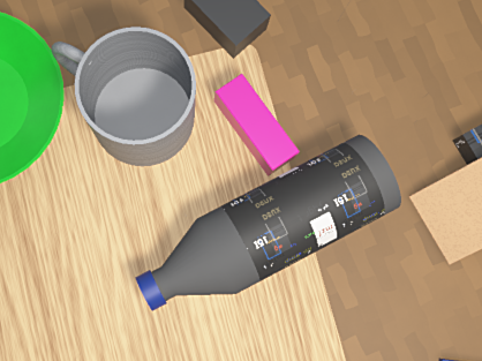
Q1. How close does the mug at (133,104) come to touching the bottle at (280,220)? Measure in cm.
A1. 5.9 centimeters

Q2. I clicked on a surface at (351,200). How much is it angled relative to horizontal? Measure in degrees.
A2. 18 degrees

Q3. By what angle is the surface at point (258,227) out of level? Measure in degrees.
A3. 6 degrees

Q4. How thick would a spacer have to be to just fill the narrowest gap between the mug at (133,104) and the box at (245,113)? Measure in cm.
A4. 1.8 centimeters

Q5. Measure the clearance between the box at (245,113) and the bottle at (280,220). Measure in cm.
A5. 0.6 centimeters

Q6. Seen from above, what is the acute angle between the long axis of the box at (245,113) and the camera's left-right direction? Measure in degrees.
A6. 54 degrees

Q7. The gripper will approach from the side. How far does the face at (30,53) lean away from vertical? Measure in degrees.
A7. 56 degrees

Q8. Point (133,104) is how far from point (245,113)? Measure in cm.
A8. 10.0 centimeters

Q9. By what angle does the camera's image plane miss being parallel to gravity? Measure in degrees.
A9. 80 degrees

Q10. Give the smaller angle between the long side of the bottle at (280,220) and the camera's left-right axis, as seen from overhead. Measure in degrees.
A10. 28 degrees

